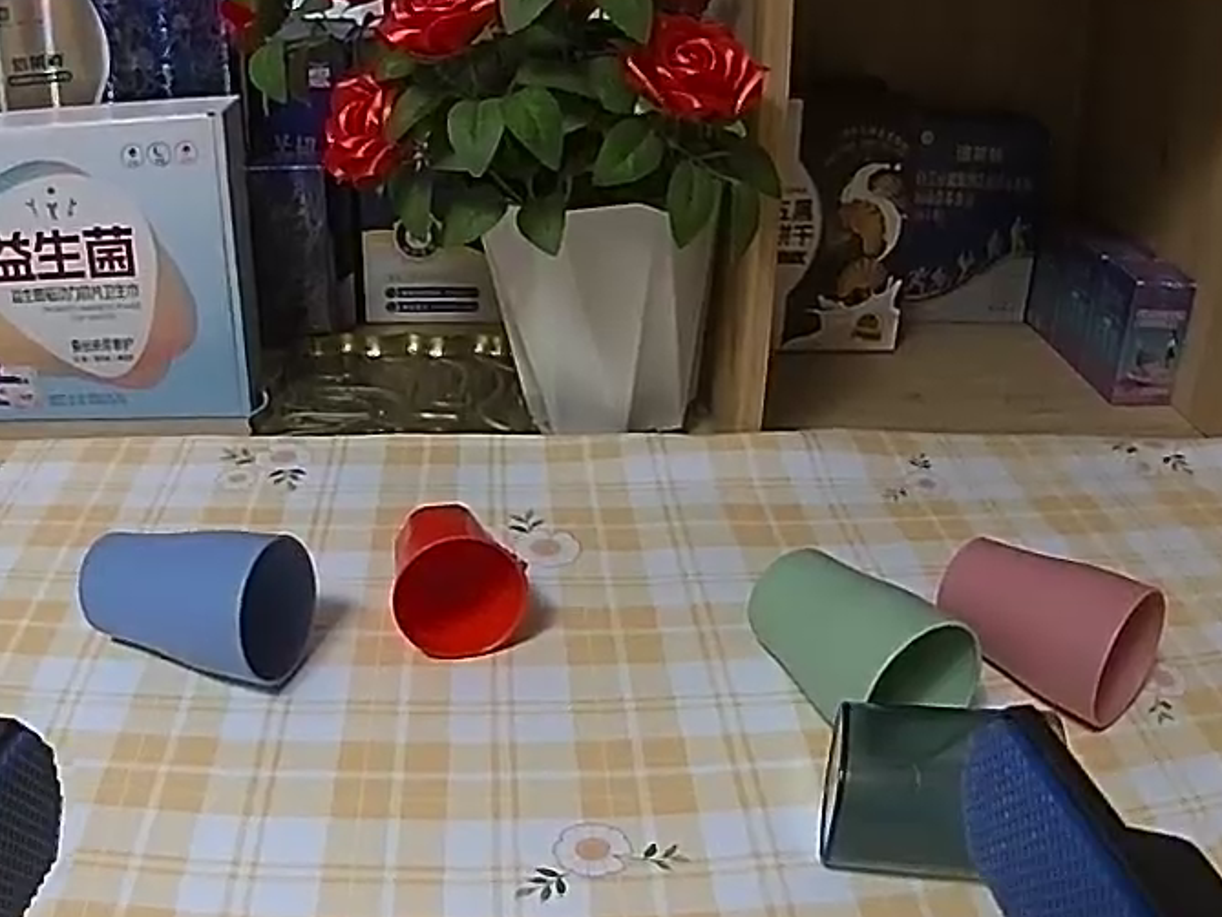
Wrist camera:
A speaker who always confuses left and right asks for 'the right one' of the blue cup at (201, 598) and the pink cup at (1074, 631) in this picture. Which do they actually want, the pink cup at (1074, 631) or the blue cup at (201, 598)?
A: the blue cup
B: the pink cup

A

Would moving the gripper leftward in the image take it from the red cup at (455, 589) toward the pink cup at (1074, 631)?
A: yes
B: no

B

Which vertical rule-of-thirds line is the blue cup at (201, 598) farther from: right or left?
A: left
B: right

B

Exchanging the green cup at (841, 631) with the red cup at (455, 589), does the red cup at (455, 589) travel toward the image's right or left side?
A: left
B: right

B

